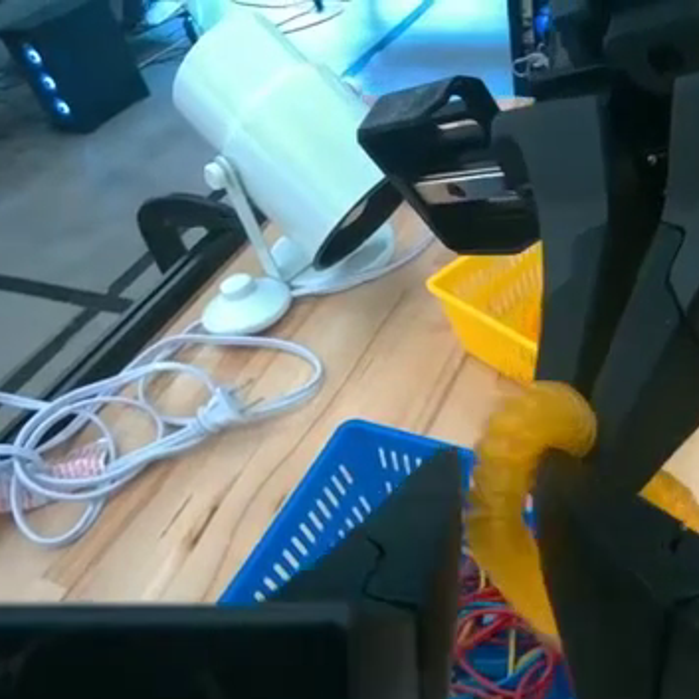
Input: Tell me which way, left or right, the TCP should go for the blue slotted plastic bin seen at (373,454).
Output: Left
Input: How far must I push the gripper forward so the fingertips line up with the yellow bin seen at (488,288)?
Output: About 12.4 in
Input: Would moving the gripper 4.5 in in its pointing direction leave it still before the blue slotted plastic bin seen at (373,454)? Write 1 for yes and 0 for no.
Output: 1
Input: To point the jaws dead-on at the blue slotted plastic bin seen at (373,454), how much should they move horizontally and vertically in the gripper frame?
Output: 1.9 in to the left, 3.9 in down
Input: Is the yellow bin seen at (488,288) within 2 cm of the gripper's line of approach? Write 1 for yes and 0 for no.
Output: 0
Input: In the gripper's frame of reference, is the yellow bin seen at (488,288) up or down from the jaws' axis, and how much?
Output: 1.7 in down
